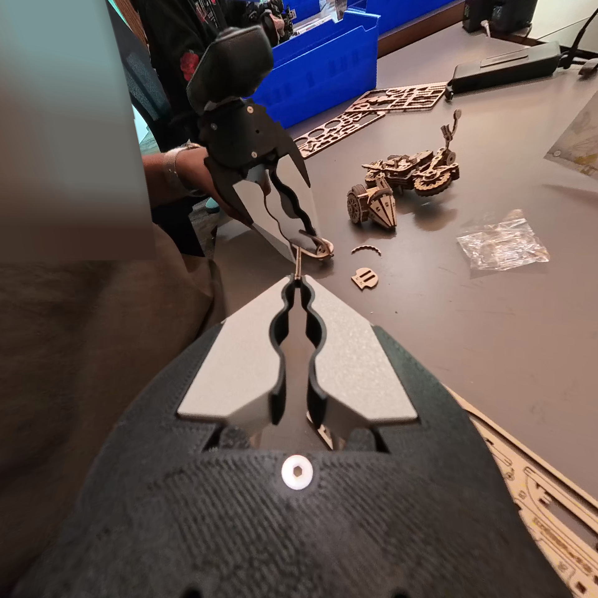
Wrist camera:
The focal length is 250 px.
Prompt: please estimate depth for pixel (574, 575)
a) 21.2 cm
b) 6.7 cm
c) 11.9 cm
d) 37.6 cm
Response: c) 11.9 cm

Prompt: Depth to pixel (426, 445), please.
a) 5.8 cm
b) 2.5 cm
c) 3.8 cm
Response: a) 5.8 cm

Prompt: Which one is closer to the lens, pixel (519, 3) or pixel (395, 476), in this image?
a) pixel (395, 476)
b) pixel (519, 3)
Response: a) pixel (395, 476)

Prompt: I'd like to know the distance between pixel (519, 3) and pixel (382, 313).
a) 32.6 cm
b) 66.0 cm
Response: b) 66.0 cm

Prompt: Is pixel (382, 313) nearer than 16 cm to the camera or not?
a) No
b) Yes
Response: a) No

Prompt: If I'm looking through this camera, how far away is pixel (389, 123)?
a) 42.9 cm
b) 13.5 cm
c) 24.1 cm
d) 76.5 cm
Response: a) 42.9 cm

